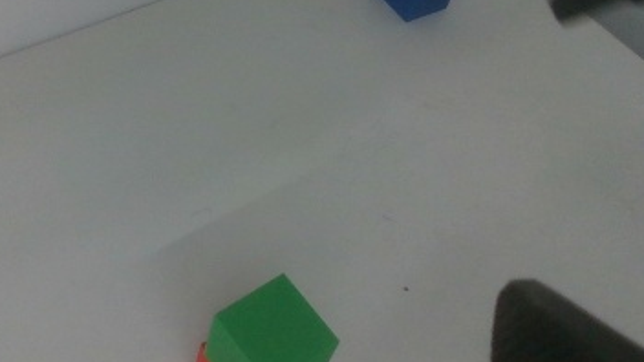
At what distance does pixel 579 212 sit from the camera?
0.687 meters

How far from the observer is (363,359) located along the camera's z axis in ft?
1.887

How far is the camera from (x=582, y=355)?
97 millimetres

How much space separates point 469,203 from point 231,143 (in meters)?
0.196

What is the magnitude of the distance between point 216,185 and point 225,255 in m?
0.064

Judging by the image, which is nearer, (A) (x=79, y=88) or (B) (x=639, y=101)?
(A) (x=79, y=88)

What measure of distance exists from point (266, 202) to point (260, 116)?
0.291 feet

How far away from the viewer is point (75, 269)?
22.83 inches

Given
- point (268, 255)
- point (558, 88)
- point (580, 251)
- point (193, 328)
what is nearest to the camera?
point (193, 328)

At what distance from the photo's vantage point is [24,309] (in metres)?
0.553

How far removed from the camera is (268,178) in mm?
660

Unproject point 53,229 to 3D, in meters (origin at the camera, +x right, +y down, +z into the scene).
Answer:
(-0.197, 0.036, 0.596)

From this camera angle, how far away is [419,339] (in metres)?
0.593

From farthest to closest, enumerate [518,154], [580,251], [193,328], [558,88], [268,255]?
[558,88] → [518,154] → [580,251] → [268,255] → [193,328]

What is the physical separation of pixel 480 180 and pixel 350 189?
0.109 meters

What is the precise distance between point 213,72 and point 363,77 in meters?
0.135

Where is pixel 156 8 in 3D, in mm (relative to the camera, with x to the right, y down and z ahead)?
(-153, -161, 754)

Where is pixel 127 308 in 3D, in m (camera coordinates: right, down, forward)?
(-0.135, 0.089, 0.569)

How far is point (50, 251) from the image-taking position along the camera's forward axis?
1.919ft

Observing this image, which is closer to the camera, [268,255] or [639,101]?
[268,255]

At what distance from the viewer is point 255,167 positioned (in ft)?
2.182

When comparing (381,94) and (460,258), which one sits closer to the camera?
(460,258)

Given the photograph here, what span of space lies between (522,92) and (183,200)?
328 mm
